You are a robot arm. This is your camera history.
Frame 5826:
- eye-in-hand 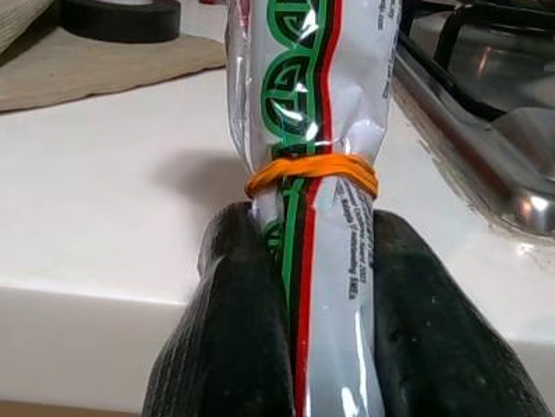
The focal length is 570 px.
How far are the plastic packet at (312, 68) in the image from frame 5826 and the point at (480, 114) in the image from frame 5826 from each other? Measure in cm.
Around 17.9 centimeters, point to point.
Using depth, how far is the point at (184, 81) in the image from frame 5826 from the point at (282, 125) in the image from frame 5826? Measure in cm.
The distance is about 19.0 centimeters.
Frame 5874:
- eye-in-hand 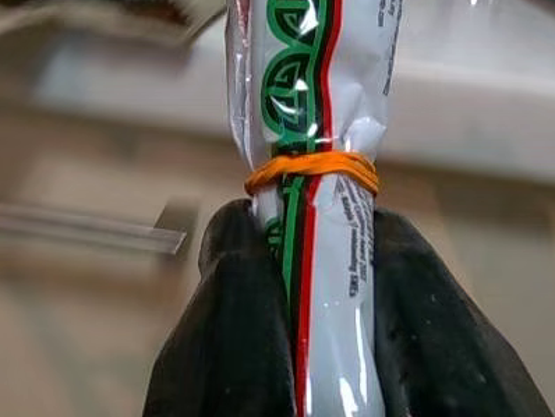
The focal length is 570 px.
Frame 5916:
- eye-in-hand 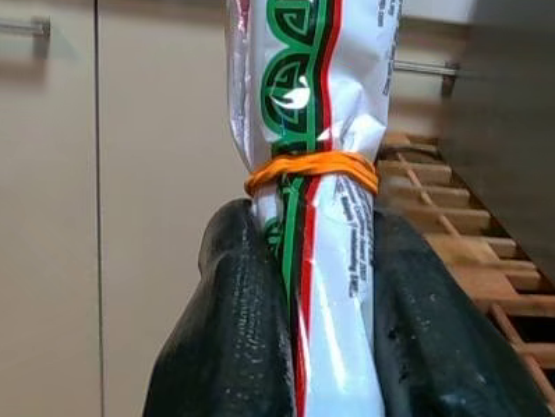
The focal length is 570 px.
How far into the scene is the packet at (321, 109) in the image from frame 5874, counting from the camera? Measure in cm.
Somewhere near 8.5 centimeters.
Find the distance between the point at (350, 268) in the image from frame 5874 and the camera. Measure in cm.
The camera is 7.2 centimeters from the point at (350, 268) in the image from frame 5874.
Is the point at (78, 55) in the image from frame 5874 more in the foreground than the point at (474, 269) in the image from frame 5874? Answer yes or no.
Yes
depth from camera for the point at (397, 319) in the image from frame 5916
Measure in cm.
6.8 centimeters, roughly.
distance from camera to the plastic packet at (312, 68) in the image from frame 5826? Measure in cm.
It's about 9.0 centimeters away.
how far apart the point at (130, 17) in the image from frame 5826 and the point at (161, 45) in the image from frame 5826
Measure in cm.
They're about 2.2 centimeters apart.
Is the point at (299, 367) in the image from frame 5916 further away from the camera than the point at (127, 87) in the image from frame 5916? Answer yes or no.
No
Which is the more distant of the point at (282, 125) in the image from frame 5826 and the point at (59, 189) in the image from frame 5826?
The point at (59, 189) in the image from frame 5826 is further.
